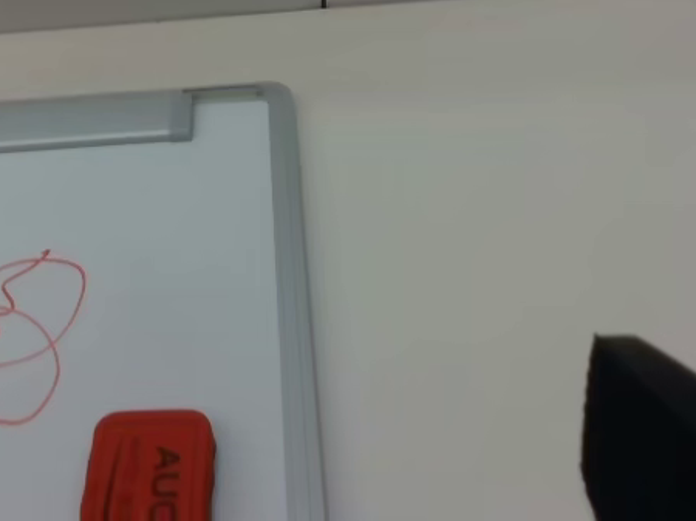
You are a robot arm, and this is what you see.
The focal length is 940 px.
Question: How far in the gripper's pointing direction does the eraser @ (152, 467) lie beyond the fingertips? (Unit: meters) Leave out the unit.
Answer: 0.246

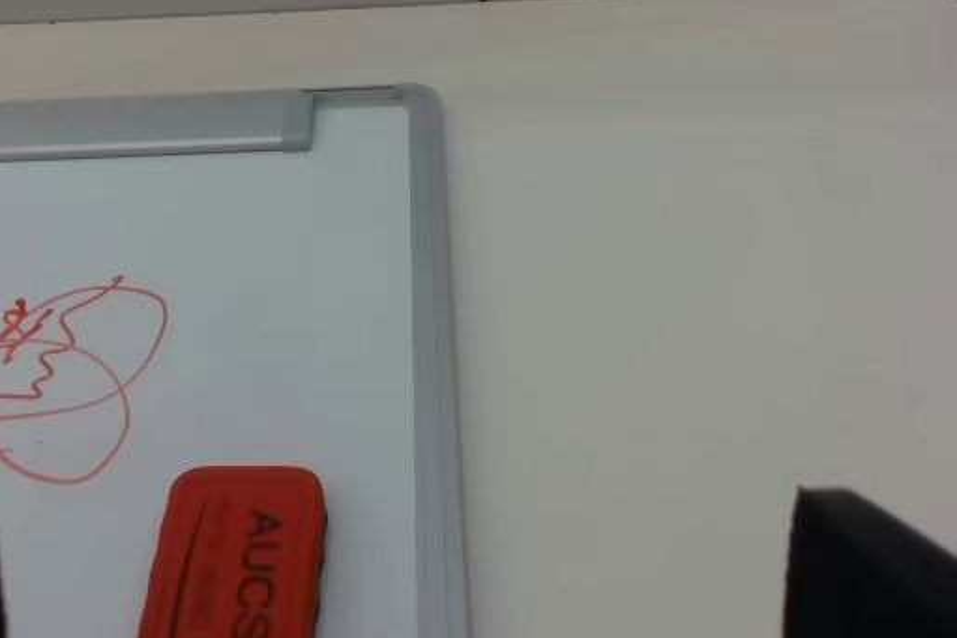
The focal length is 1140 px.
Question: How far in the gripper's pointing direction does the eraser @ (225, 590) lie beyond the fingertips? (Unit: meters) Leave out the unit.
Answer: 0.217

